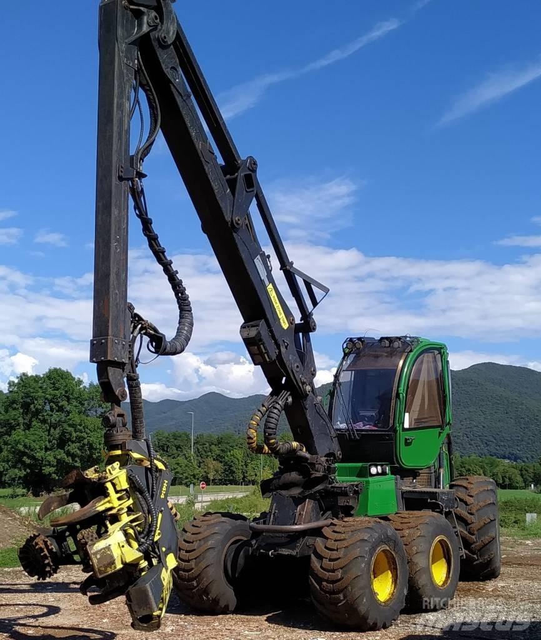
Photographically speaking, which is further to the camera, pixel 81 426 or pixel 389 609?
pixel 81 426

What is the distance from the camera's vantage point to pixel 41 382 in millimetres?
57125

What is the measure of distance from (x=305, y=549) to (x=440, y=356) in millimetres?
3821

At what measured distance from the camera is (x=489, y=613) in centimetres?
858

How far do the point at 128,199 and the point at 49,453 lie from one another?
50071 mm

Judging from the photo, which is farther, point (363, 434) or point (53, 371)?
point (53, 371)

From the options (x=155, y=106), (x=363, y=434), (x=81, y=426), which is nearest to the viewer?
(x=155, y=106)

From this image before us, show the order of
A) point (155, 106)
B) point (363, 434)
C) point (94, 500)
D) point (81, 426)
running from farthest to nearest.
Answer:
point (81, 426) → point (363, 434) → point (155, 106) → point (94, 500)

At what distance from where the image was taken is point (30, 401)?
56.4 m

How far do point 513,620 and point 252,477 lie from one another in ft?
176

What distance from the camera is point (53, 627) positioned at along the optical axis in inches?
307

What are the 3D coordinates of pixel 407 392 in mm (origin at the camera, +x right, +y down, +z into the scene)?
(1744, 918, 10023)

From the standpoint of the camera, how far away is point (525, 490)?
196ft

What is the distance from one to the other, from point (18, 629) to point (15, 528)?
27.3ft

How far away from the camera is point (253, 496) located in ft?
81.2

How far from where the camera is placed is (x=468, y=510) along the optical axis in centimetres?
1077

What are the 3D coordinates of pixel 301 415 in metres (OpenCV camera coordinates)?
(0.36, 1.10, 9.08)

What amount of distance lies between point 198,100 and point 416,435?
5.02m

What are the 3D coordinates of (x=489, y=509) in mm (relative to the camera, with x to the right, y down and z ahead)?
(3043, 2635, 10953)

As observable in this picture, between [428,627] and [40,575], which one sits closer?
[40,575]

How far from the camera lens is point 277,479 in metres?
9.03

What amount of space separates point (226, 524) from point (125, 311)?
11.1 ft

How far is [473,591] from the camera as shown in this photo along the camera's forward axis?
1023 cm
